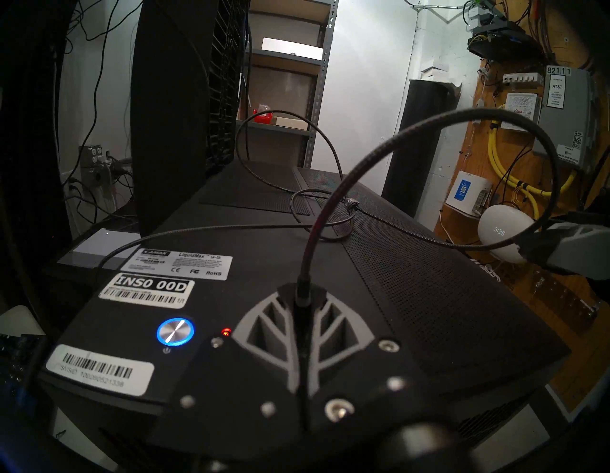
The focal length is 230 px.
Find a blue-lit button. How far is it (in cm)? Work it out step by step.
Location: (175, 331)
Edge pixels: (156, 332), (194, 332)
Size in the image = 194 - 156 = 38 px
Actual size ≈ 1.8 cm
Depth = focal length × actual size / size in the image = 230 × 1.8 / 38 = 10.9 cm
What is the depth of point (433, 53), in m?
1.35
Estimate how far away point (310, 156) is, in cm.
141.5
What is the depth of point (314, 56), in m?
1.16
